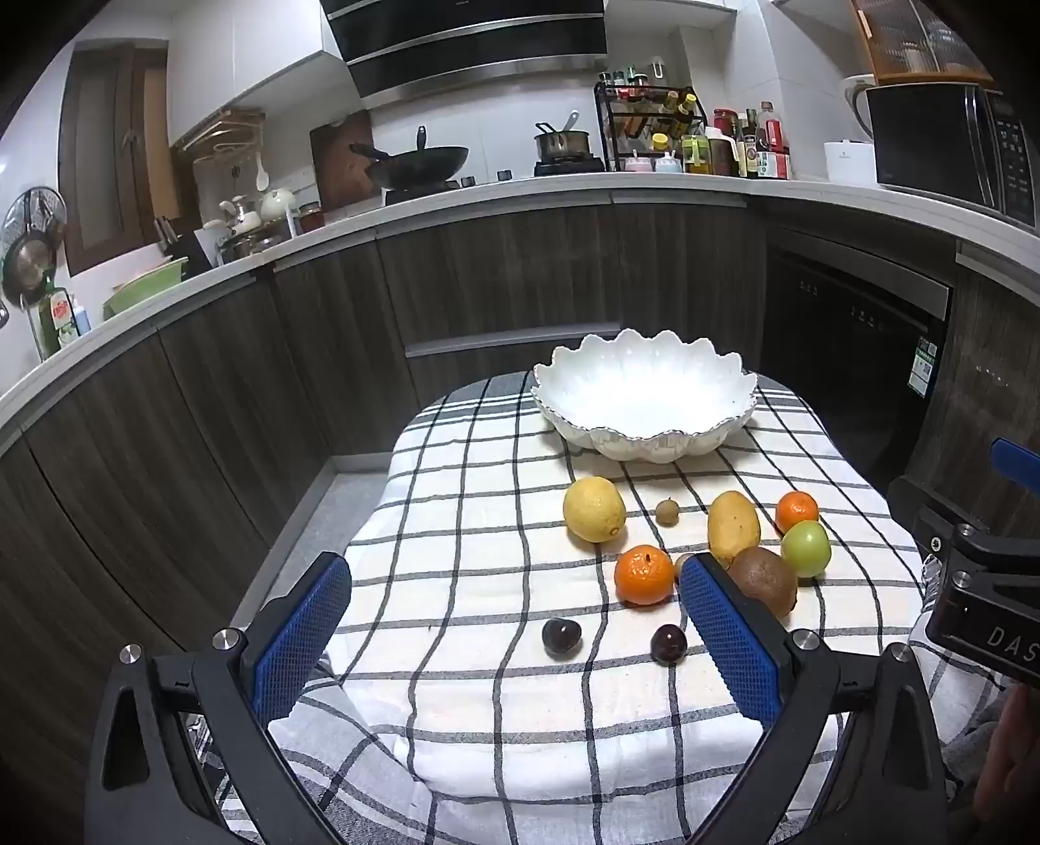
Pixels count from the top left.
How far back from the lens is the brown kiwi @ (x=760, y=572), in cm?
23.4 centimetres
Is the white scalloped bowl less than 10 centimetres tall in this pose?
Yes
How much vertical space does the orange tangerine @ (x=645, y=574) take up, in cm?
3.7 centimetres
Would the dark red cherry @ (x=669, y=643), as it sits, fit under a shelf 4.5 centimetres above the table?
Yes
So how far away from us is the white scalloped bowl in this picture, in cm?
53.2 centimetres
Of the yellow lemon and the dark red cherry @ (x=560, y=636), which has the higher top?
The yellow lemon
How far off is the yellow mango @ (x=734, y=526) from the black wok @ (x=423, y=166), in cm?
115.7 centimetres
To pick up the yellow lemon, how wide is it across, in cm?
5.3 centimetres
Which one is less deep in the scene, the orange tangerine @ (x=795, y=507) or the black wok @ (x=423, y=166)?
The orange tangerine
